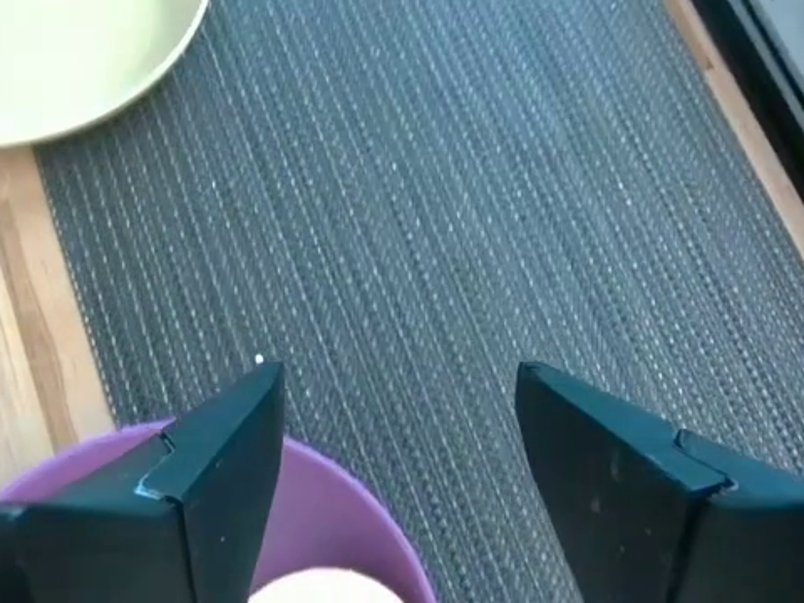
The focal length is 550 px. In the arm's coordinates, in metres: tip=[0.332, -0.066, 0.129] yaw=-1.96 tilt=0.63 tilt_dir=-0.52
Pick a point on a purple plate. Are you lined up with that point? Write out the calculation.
Purple plate: at (330, 486)
Spot straight below the gripper: (355, 424)
Offset right in the picture ≈ -0.013 m
Offset up in the picture ≈ -0.025 m
Picture right, in the arm's axes = (cos(yaw), sin(yaw)) = (cos(-1.96), sin(-1.96)) = (-0.379, -0.925)
Picture up, in the arm's axes = (-sin(yaw), cos(yaw)) = (0.925, -0.379)
Move = offset right × picture right + offset up × picture up = -0.013 × (-0.379, -0.925) + (-0.025) × (0.925, -0.379) = (-0.018, 0.021) m
New position = tip + move = (0.332, -0.066) + (-0.018, 0.021) = (0.314, -0.045) m
Length of the move = √((-0.018)² + 0.021²) = 0.028 m
Lined up (within 0.02 m)? 0.028 ≥ 0.02, so no
